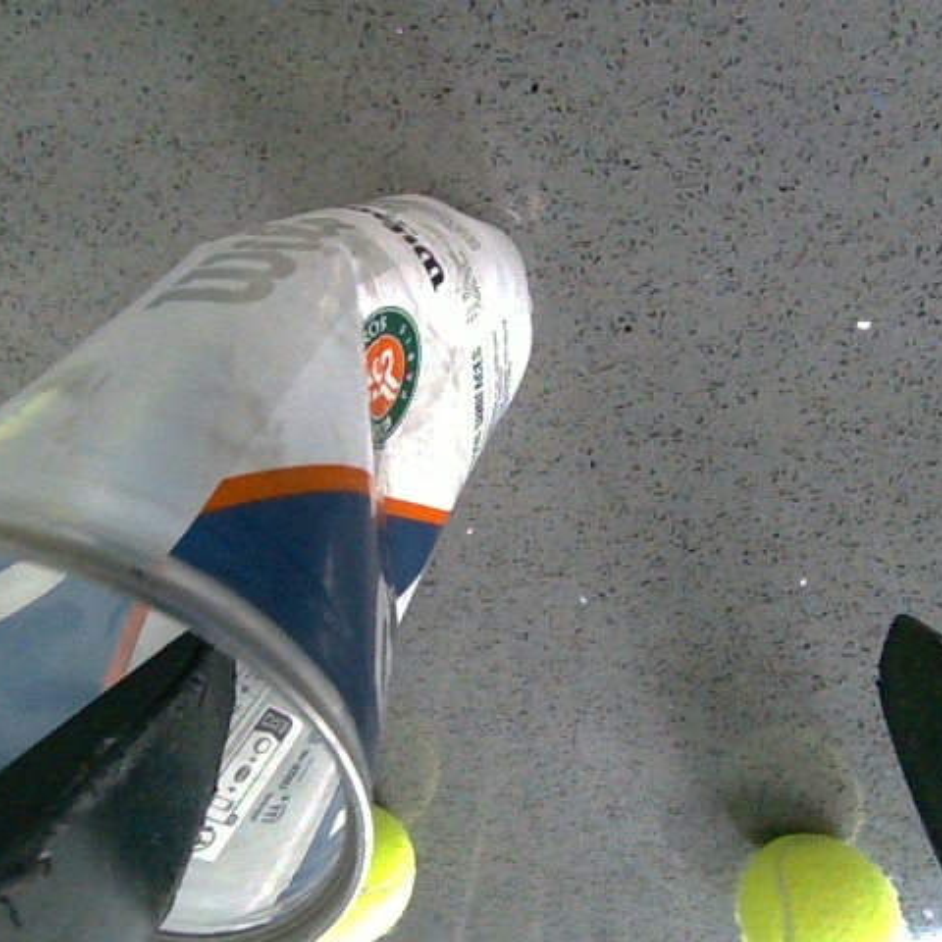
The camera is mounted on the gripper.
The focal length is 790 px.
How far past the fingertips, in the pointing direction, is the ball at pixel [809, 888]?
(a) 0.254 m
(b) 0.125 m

b

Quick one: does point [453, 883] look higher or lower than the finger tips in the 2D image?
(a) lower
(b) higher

a

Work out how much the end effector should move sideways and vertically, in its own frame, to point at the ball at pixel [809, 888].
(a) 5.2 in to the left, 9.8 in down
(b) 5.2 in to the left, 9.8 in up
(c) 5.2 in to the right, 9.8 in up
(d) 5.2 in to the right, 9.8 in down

d

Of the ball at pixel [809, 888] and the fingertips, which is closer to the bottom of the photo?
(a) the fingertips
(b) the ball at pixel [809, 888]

b

